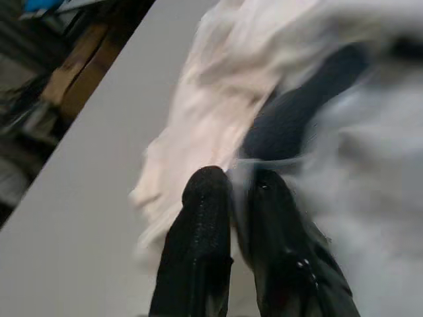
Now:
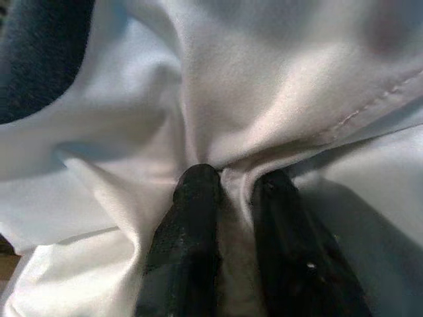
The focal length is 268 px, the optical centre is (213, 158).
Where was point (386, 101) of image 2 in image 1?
out of view
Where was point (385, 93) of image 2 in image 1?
out of view
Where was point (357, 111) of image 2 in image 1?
out of view
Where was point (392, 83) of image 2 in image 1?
out of view
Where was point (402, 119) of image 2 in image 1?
out of view
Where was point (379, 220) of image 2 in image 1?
out of view
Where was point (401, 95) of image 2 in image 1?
out of view
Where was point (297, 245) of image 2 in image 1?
on the gripper
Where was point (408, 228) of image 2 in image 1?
out of view
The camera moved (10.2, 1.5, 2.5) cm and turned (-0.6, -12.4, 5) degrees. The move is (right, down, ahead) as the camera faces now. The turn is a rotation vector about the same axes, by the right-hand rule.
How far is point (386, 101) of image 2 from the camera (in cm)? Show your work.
In image 1: out of view, so can't triangulate
Estimated depth ≈ 6.6 cm
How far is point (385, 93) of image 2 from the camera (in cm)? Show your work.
In image 1: out of view, so can't triangulate
Estimated depth ≈ 6.5 cm
